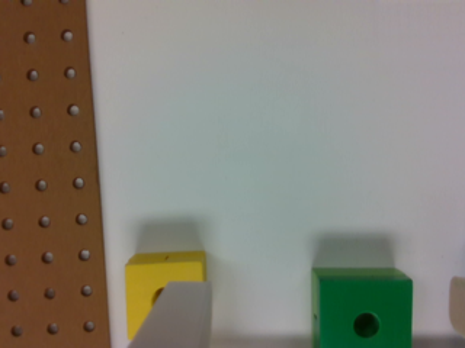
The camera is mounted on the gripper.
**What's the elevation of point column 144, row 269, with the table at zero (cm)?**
Roughly 2.9 cm.

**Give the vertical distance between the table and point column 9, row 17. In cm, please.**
Roughly 0.0 cm.

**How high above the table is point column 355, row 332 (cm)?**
Roughly 2.9 cm.

